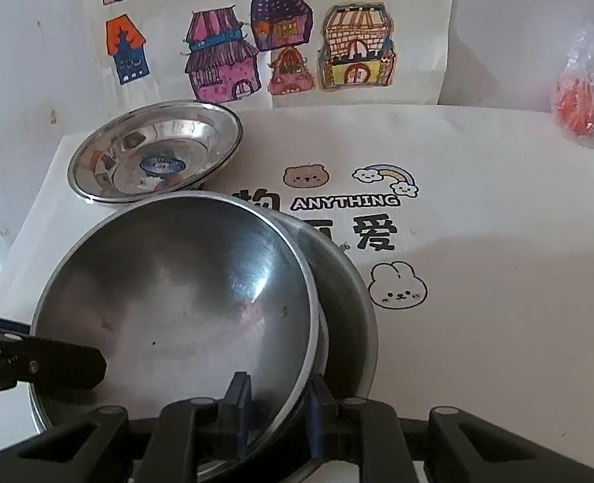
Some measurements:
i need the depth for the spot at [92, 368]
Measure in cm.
14.5 centimeters.
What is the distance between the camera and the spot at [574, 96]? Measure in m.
0.375 meters.
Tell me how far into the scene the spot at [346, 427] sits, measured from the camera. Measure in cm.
9.0 centimeters.
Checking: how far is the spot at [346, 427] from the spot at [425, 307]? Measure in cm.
18.8 centimeters.
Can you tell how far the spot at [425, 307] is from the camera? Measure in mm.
264 millimeters.
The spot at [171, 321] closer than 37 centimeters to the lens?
Yes.
